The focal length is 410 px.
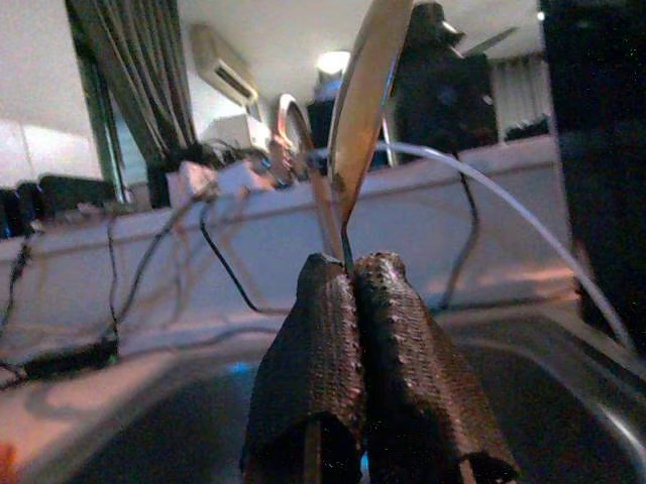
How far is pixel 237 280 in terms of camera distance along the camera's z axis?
0.628m

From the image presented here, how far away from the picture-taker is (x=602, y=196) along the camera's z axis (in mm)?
368

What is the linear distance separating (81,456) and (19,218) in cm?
55.6

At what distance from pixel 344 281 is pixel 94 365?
27.27 inches

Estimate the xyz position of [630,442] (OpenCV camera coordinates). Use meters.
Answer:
(0.207, 0.137, 0.274)

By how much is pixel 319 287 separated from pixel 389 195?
0.507 metres

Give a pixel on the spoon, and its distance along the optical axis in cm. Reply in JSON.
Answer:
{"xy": [365, 95], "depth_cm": 9.6}

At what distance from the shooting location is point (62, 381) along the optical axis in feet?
1.991

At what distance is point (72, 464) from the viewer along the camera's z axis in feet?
1.229

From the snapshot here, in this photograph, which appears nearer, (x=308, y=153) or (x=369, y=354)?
(x=369, y=354)

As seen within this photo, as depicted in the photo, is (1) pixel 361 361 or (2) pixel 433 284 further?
(2) pixel 433 284

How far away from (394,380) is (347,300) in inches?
0.73

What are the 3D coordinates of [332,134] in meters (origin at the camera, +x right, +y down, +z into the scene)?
(0.003, -0.026, 0.101)

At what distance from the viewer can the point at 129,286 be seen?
657 millimetres

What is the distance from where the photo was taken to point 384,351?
0.066 meters

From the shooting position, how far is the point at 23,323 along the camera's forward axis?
704 mm

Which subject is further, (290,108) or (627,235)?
(290,108)

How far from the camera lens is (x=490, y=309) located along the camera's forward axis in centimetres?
55.8
